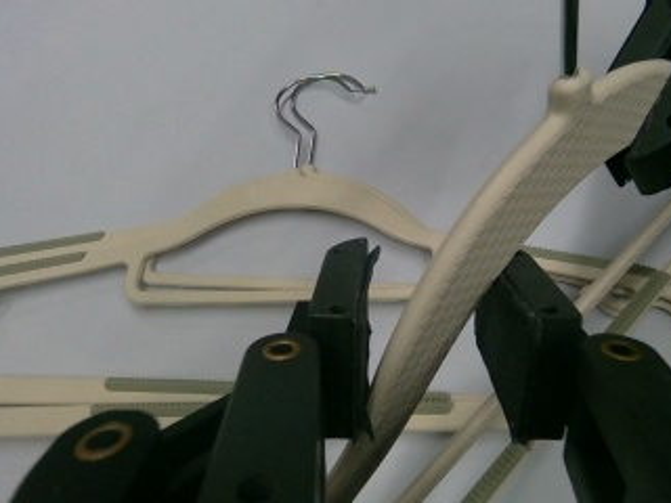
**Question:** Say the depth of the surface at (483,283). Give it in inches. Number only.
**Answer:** 3.1

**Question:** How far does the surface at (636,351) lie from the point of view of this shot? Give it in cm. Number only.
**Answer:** 6.7

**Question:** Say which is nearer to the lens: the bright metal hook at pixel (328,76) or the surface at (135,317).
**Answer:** surface at (135,317)

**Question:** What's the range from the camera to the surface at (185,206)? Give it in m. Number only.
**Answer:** 0.252

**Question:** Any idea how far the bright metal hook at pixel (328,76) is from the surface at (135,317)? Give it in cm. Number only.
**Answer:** 18.4

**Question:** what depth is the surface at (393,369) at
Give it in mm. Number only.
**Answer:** 86

